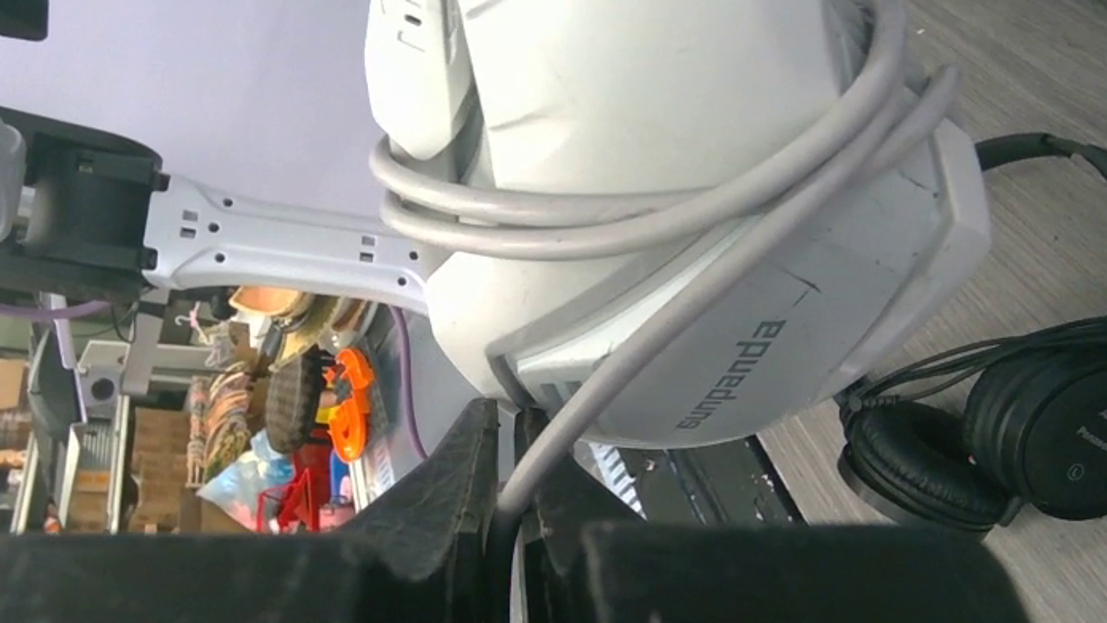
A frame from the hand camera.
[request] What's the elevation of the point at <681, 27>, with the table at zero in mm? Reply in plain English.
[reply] Its height is 300 millimetres.
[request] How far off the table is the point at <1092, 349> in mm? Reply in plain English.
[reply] It's 50 millimetres up.
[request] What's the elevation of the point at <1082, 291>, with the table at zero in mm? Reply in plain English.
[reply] It's 0 millimetres up.
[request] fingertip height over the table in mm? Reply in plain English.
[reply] The tips are 284 millimetres up.
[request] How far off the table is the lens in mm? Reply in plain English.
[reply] The camera is at 365 millimetres.
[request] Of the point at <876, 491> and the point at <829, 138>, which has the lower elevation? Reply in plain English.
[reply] It's the point at <876, 491>.
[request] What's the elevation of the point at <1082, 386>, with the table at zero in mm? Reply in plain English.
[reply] Its height is 55 millimetres.
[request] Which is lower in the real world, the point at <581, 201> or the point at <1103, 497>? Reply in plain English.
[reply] It's the point at <1103, 497>.
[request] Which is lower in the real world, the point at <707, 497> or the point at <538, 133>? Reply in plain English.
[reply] The point at <707, 497> is lower.
